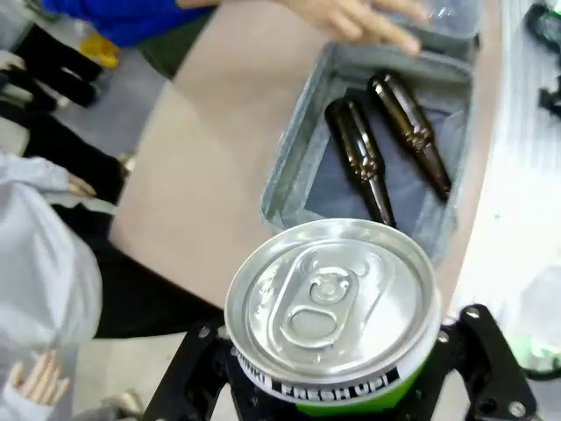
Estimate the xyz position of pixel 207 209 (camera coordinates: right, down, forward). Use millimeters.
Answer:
(-120, -10, 511)

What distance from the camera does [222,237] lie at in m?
0.491

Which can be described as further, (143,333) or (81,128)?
(81,128)

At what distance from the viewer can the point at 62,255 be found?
40.6 cm

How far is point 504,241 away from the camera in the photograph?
46.5 centimetres

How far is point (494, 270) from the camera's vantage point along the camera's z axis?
18.16 inches

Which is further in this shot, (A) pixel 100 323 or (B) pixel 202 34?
(B) pixel 202 34

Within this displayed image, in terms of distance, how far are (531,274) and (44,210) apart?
0.838 metres

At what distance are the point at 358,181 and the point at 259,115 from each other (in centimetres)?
21.9

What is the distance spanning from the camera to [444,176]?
0.379m

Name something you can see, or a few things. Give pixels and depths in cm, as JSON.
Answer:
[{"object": "Bottle basket", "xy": [294, 153], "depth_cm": 42.7}, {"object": "silver can", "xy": [333, 303], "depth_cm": 8.5}]

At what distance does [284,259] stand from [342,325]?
31mm

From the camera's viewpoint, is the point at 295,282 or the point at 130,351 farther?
the point at 130,351

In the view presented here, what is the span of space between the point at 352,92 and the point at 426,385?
459 mm

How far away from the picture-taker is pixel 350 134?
406mm

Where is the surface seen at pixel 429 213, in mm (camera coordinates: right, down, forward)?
(196, -2, 391)

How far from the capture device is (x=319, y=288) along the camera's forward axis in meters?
0.089

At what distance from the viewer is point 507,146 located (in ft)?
1.623
